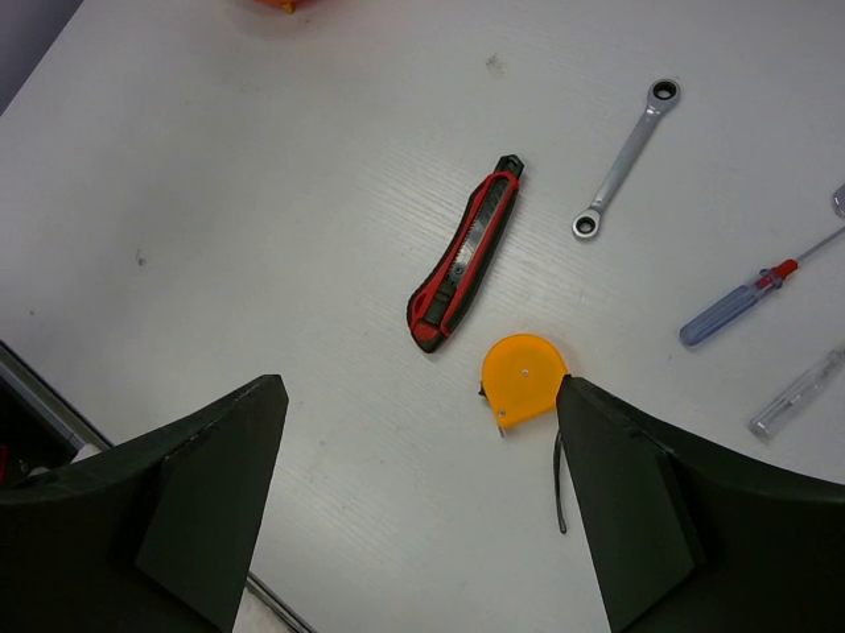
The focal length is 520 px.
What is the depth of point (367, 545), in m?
0.36
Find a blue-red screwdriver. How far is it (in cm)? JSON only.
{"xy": [740, 306], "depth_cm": 32.9}
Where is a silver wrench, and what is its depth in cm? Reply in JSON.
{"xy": [627, 156], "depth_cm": 37.7}
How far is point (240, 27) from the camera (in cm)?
50.8
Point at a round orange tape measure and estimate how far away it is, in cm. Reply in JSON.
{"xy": [523, 380], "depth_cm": 34.2}
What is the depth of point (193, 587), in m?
0.09
